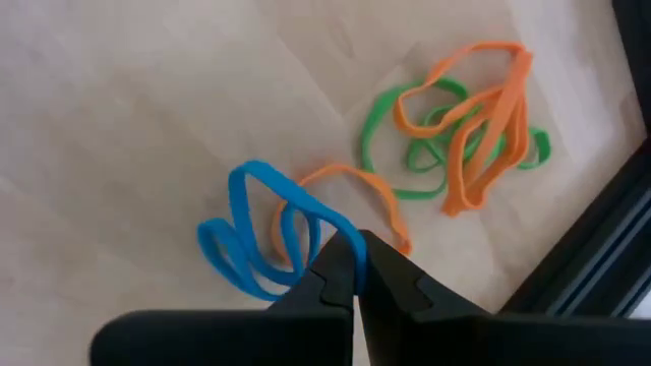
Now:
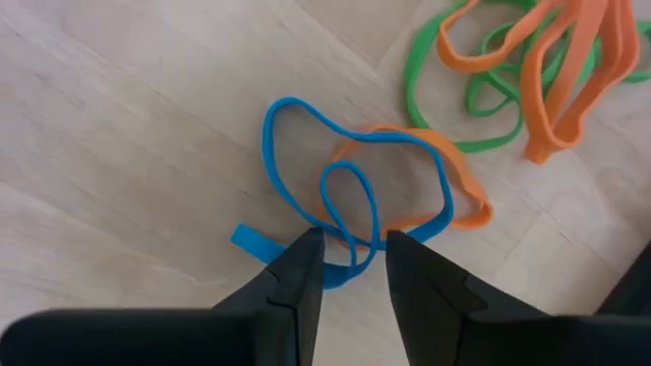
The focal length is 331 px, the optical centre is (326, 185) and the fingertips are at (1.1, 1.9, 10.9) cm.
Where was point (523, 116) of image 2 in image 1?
[447, 179]
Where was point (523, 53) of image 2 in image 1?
[453, 131]
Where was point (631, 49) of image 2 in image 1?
[523, 145]
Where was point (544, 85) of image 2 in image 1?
[464, 159]
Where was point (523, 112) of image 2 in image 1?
[447, 176]
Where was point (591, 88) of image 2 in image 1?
[494, 168]
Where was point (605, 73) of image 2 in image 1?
[505, 159]
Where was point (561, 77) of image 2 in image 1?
[476, 156]
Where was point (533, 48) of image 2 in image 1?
[460, 130]
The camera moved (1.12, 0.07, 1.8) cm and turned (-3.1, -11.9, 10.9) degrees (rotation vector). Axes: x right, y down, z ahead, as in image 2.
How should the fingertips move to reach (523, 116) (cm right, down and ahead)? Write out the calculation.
In image 1: (447, 179)
Lens distortion: small
Corrected for the turn = (447, 179) rotated by (3.1, 11.9, -10.9) degrees = (527, 127)
Disparity in y = 127 − 116 = 11 px
Pixels from centre = 127 − 185 = -58 px
Depth = (focal length × move down − pixels from centre × move ahead) ÷ disparity = (331 × 0.07 − (-58) × 1.8) ÷ 11 = (23.17 − (-104.4)) ÷ 11 = 127.57 ÷ 11 = 11.6 cm
Right of the camera = (x − centre x) × depth ÷ focal length = (523 − 326) × 11.6 ÷ 331 = 6.9 cm
Down from the camera = (y − centre y) × depth ÷ focal length = (116 − 185) × 11.6 ÷ 331 = -2.4 cm
From the fingertips = (right, down, depth) − fingertips = (6.9, -2.4, 11.6) − (1.1, 1.9, 10.9) = (5.8, -4.3, 0.7) cm
If I closed now, would that point be between the fingertips? no
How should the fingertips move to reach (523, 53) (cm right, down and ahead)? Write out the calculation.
In image 1: (453, 131)
Lens distortion: small
Corrected for the turn = (453, 131) rotated by (3.1, 11.9, -10.9) degrees = (525, 73)
Disparity in y = 73 − 53 = 20 px
Pixels from centre = 73 − 185 = -112 px
Depth = (focal length × move down − pixels from centre × move ahead) ÷ disparity = (331 × 0.07 − (-112) × 1.8) ÷ 20 = (23.17 − (-201.6)) ÷ 20 = 224.77 ÷ 20 = 11.2 cm
Right of the camera = (x − centre x) × depth ÷ focal length = (523 − 326) × 11.2 ÷ 331 = 6.7 cm
Down from the camera = (y − centre y) × depth ÷ focal length = (53 − 185) × 11.2 ÷ 331 = -4.5 cm
From the fingertips = (right, down, depth) − fingertips = (6.7, -4.5, 11.2) − (1.1, 1.9, 10.9) = (5.6, -6.4, 0.3) cm
If I closed now, would that point be between the fingertips? no
